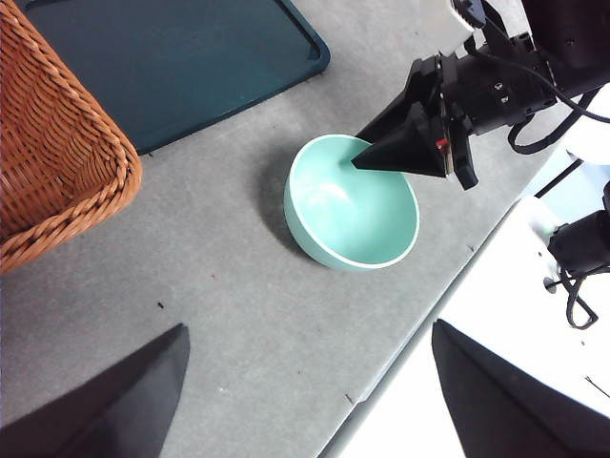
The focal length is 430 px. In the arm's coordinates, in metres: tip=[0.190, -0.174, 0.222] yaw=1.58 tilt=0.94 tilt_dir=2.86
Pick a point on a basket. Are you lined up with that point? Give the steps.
Basket: pixel (48, 153)
Spot straight below the gripper: (200, 418)
Offset right in the picture ≈ -0.128 m
Offset up in the picture ≈ 0.157 m
Picture right, in the arm's axes = (cos(yaw), sin(yaw)) = (cos(1.58), sin(1.58)) = (-0.009, 1.000)
Picture up, in the arm's axes = (-sin(yaw), cos(yaw)) = (-1.000, -0.009)
Move = offset right × picture right + offset up × picture up = -0.128 × (-0.009, 1.000) + 0.157 × (-1.000, -0.009) = (-0.156, -0.129) m
New position = tip + move = (0.190, -0.174) + (-0.156, -0.129) = (0.034, -0.303) m
Distance to move = √((-0.156)² + (-0.129)²) = 0.202 m
Lined up (within 0.02 m)? 0.202 ≥ 0.02, so no
